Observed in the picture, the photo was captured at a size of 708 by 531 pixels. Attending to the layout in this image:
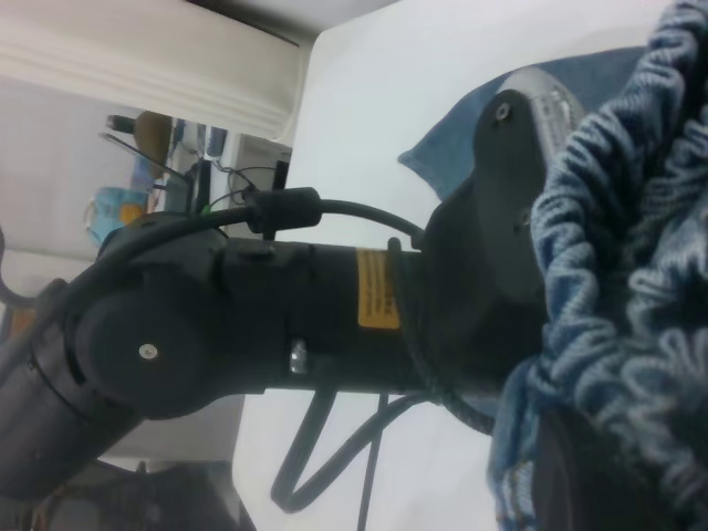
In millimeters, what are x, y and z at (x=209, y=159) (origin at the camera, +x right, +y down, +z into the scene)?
(-350, -282, 1700)

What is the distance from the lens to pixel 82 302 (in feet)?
0.734

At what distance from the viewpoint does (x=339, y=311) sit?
23.9cm

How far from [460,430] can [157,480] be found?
2.400 metres

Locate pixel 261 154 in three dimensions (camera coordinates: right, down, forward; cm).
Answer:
(-20.8, -28.2, 161.6)

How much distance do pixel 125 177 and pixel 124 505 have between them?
51.09 inches

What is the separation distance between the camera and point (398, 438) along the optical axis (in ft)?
1.677

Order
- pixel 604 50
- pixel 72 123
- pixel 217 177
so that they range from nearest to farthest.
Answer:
pixel 604 50, pixel 217 177, pixel 72 123

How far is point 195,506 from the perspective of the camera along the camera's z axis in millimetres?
2552

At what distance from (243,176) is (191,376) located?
4.639ft

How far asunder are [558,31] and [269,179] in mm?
1241

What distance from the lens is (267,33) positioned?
3.016ft

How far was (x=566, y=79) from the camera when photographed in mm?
407

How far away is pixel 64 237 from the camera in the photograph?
9.323ft

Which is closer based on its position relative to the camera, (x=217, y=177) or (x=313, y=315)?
(x=313, y=315)

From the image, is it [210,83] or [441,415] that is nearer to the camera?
[441,415]

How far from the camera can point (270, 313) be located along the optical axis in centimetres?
23.6

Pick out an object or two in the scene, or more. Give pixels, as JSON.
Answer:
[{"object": "waistband", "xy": [620, 256]}]
